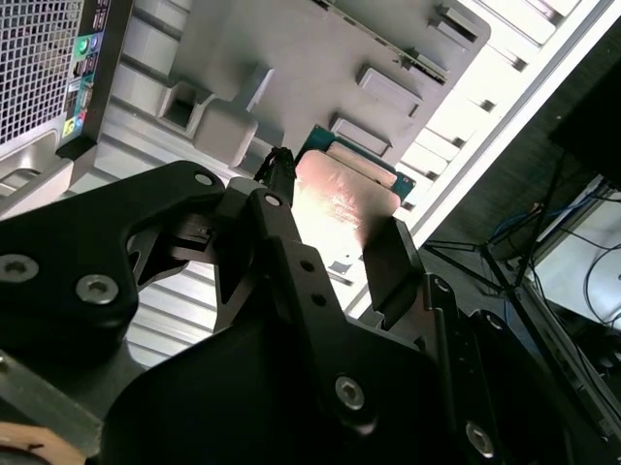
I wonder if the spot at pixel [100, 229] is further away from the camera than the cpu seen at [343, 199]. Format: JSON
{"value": false}
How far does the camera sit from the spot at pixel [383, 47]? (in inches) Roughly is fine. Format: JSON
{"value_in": 12}
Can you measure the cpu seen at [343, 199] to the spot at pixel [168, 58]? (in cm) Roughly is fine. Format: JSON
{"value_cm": 26}
